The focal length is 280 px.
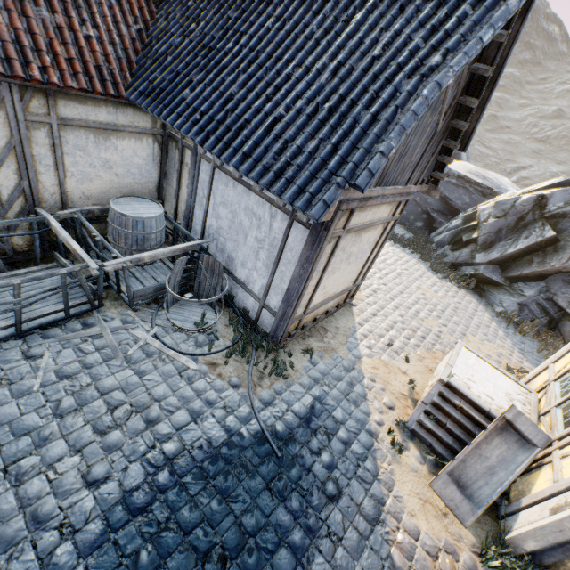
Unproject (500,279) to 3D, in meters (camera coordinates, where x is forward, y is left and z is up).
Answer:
(10.28, -7.79, 0.21)

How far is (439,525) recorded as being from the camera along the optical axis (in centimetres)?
384

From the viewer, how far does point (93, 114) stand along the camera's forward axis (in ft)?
15.4

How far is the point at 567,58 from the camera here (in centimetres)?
6862

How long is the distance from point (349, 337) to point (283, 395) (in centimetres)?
230

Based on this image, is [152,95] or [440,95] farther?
[152,95]

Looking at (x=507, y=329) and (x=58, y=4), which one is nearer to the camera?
(x=58, y=4)

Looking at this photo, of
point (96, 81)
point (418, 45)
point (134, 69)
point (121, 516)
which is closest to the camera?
point (121, 516)

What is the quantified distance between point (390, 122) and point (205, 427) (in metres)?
4.39

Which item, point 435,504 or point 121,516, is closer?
point 121,516

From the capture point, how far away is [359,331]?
6605mm

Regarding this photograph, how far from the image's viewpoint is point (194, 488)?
333 cm

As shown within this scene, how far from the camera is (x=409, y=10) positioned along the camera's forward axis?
3402 mm

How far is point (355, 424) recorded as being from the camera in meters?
4.66

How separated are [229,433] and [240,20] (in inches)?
245

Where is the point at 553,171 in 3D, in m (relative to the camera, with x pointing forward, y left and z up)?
(37.38, -35.21, 14.89)

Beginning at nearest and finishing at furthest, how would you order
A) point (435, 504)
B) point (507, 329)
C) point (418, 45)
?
point (418, 45), point (435, 504), point (507, 329)

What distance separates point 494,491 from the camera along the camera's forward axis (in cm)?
409

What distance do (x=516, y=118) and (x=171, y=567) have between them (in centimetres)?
7233

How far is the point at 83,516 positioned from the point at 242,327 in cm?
325

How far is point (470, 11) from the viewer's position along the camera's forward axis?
314 centimetres

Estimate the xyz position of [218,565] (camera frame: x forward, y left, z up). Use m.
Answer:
(2.89, 0.67, -2.85)

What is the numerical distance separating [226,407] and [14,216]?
186 inches
